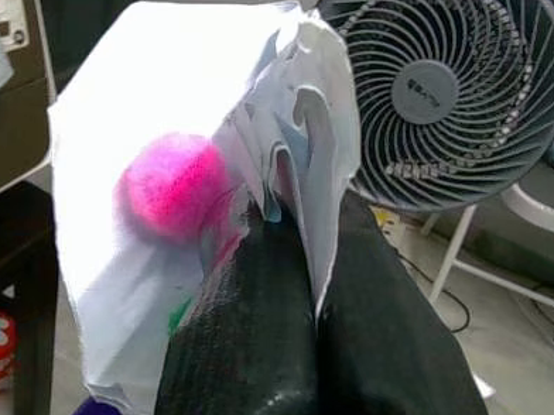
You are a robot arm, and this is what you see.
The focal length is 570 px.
Query: Estimate the camera's range to the pink pompom near (x=174, y=187). Round it. Don't use digits.
Result: Eleven centimetres
Query: Identify whichever of point (x=202, y=14) and point (x=9, y=175) lies farther from the camera.
Result: Point (x=9, y=175)
Query: I'm wondering how far point (x=250, y=40) is from point (x=99, y=223). Round it. Don't use digits.
Result: Five centimetres
Query: Estimate, in the real 3D scene, the distance from point (x=143, y=47) to the pink pompom near (x=174, y=187). Round it. Don't use digits.
Result: Three centimetres
Query: Tell me the distance between the camera and point (x=250, y=40). Round it. Don't use digits.
Result: Thirteen centimetres
Query: What's the range from the camera to point (x=143, y=47)? Round it. Don't use digits.
Result: Twelve centimetres
Query: What depth would a depth sensor at the camera report for point (x=99, y=223)? Round it. Don't use digits.
Result: Eleven centimetres
